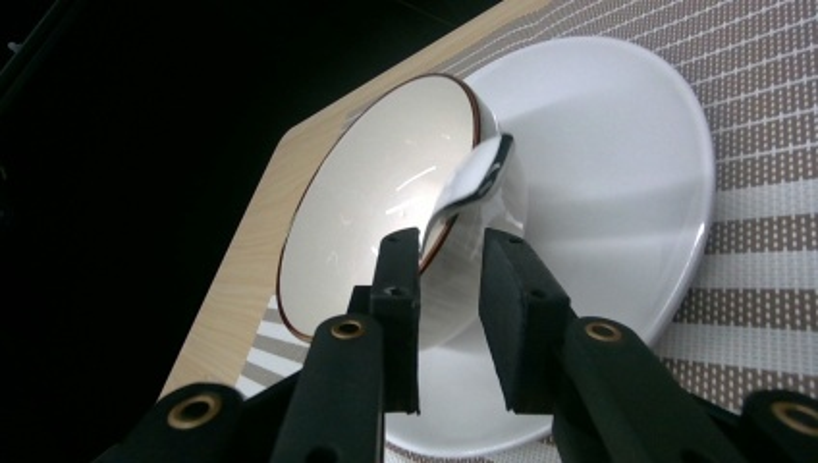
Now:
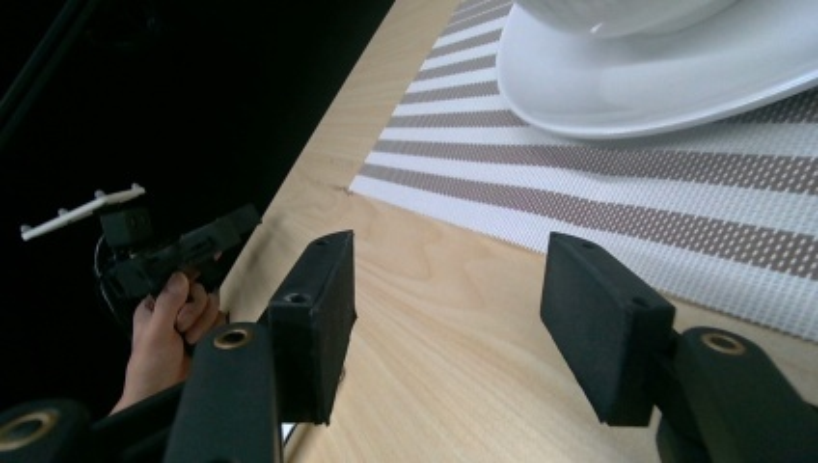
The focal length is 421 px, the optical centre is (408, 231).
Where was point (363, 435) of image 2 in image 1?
out of view
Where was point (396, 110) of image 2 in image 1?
[260, 327]
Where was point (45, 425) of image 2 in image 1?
on the gripper
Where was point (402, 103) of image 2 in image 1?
[264, 318]
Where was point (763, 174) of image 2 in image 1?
out of view
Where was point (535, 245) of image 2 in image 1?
out of view
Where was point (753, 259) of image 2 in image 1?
out of view
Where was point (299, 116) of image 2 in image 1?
[188, 275]
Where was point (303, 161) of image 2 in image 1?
[180, 367]
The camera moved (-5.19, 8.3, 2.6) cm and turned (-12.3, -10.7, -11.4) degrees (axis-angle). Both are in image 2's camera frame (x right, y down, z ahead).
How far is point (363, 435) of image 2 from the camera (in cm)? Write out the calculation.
Match in image 1: out of view, so can't triangulate
Depth ≈ 19.3 cm
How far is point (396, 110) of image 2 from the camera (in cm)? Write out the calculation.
Match in image 1: (260, 327)
Lens distortion: small
Without the rotation = (260, 327) rotated by (12.3, 10.7, 11.4) degrees = (339, 212)
Parallax in y = 212 − 110 = 102 px
Pixels from centre = 212 − 231 = -19 px
Depth = (focal length × move down − pixels from centre × move ahead) ÷ parallax = (421 × 8.3 − (-19) × 2.6) ÷ 102 = (3494.3 − (-49.4)) ÷ 102 = 3543.7 ÷ 102 = 34.7 cm
